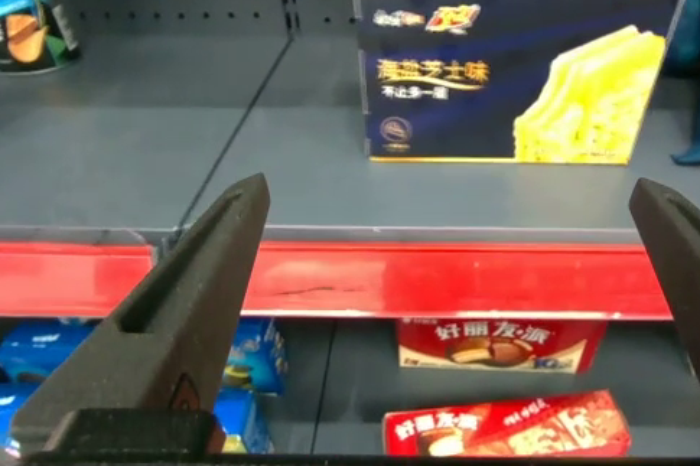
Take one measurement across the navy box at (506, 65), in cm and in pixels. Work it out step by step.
True size ≈ 16.0 cm
Edges: (362, 64), (660, 67)
Size in the image = √((660 - 362)² + (67 - 64)²) = 298 px
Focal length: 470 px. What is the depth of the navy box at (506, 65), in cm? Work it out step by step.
Depth = focal length · true size / size in the image = 470 · 16.0 / 298 = 25.2 cm
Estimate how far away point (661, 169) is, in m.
0.285
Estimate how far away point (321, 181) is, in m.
0.280
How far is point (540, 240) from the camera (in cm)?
24.6
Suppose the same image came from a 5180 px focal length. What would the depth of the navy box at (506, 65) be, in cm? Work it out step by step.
Depth = focal length · true size / size in the image = 5180 · 16.0 / 298 = 278.1 cm
